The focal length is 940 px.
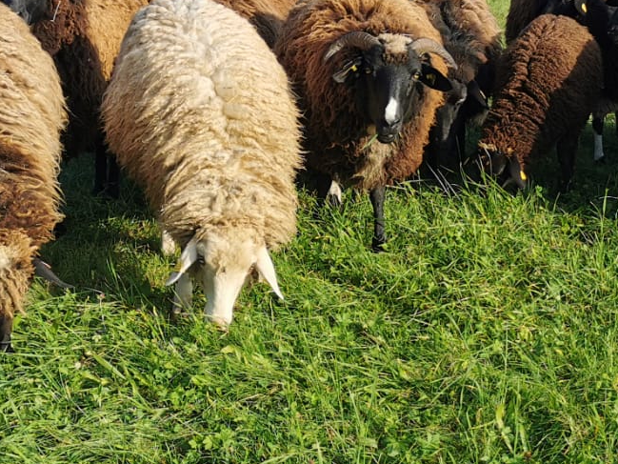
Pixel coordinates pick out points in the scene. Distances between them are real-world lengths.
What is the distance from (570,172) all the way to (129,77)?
2963mm

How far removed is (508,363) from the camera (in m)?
3.93

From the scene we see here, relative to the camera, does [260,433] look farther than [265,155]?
No

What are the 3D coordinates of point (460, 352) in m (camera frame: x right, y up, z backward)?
(0.66, -0.53, -4.05)

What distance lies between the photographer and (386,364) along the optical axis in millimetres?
4055

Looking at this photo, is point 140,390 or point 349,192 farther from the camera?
point 349,192

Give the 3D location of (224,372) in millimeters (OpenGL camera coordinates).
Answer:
(-359, -604, -4052)

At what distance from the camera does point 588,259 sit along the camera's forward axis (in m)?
4.87

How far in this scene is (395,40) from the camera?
5.55 meters

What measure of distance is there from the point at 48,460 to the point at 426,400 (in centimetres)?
145

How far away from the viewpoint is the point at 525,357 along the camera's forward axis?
12.8ft

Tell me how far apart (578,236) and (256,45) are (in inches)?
87.7

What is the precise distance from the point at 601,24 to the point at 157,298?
173 inches

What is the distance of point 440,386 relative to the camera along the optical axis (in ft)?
12.6

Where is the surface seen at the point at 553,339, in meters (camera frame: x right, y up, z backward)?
(1.09, -0.48, -4.07)

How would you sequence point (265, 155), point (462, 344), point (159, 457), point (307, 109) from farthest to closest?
1. point (307, 109)
2. point (265, 155)
3. point (462, 344)
4. point (159, 457)

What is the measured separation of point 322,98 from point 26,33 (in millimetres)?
1779

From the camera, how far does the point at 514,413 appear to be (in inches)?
137

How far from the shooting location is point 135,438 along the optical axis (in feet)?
11.8

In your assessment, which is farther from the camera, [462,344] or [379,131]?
[379,131]

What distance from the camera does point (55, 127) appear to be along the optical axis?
5.43 metres

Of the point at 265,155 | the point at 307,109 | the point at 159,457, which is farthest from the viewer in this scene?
the point at 307,109

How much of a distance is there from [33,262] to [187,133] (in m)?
1.01
